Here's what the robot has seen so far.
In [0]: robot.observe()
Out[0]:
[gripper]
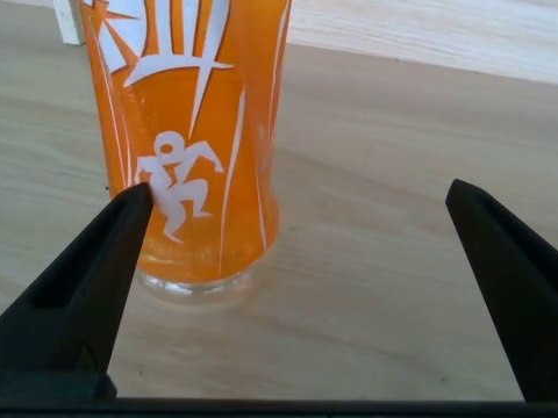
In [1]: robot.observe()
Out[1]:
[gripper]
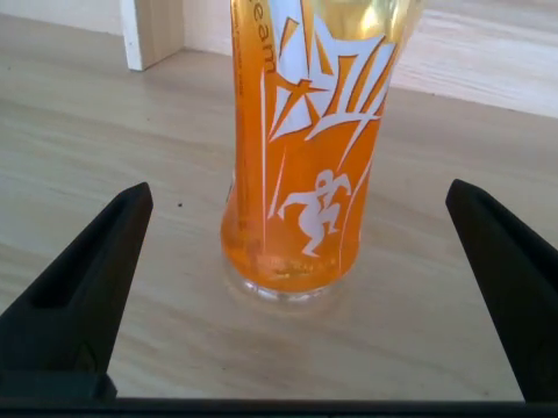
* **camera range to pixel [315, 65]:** 4.3 in
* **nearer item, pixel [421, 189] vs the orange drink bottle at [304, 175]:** the orange drink bottle at [304, 175]
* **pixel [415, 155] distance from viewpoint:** 12.4 in
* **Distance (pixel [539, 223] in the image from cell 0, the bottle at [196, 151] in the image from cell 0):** 7.9 in
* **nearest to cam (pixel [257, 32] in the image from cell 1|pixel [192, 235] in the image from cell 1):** pixel [257, 32] in the image from cell 1
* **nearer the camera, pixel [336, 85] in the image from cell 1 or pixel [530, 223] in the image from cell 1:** pixel [336, 85] in the image from cell 1
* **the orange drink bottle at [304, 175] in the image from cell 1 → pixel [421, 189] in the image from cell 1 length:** 6.8 in
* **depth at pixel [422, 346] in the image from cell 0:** 6.1 in
